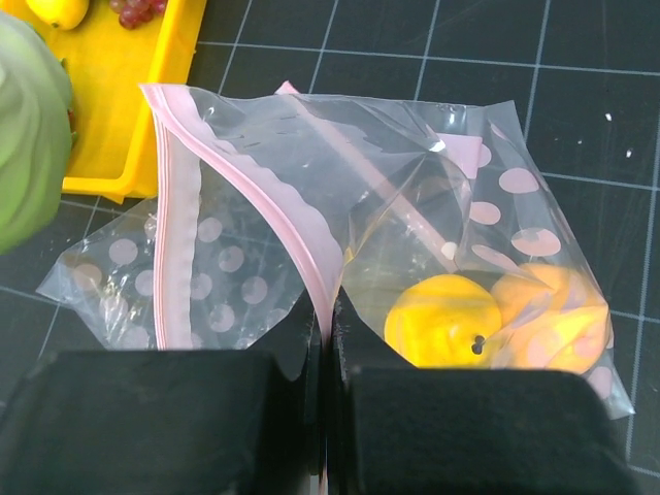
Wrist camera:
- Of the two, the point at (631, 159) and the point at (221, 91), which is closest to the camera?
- The point at (631, 159) is nearer.
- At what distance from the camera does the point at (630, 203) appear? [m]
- Maybe 0.331 m.
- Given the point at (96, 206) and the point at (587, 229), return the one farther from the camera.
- The more distant is the point at (96, 206).
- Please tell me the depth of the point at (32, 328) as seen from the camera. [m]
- Close to 0.418 m.
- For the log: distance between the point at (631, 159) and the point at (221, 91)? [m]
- 0.402 m
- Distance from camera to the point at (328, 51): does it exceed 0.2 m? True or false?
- True
